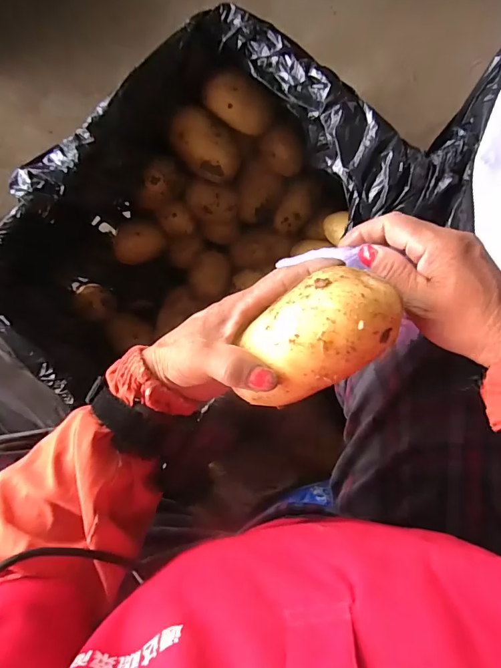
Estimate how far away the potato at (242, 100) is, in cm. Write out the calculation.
Opposite edges: (209, 80), (269, 126)
True size ≈ 10.6 cm
Size in pixels = sqrt((269 - 209)^2 + (126 - 80)^2) = 76 px
Focal length ≈ 420 px
Distance from the camera = focal length * true size / size in pixels = 420 * 10.6 / 76 = 58.6 cm
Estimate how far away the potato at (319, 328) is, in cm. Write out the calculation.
Opposite edges: (236, 394), (387, 283)
True size ≈ 10.6 cm
Size in pixels = sqrt((387 - 236)^2 + (394 - 283)^2) = 187 px
Distance from the camera = focal length * true size / size in pixels = 420 * 10.6 / 187 = 23.8 cm
